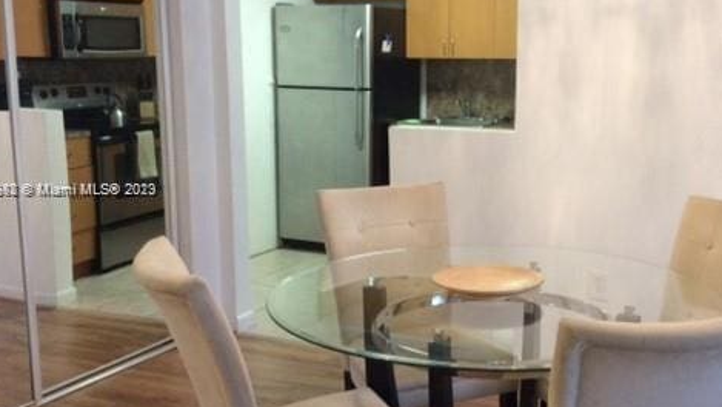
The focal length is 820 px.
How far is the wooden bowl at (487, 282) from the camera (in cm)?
236.3
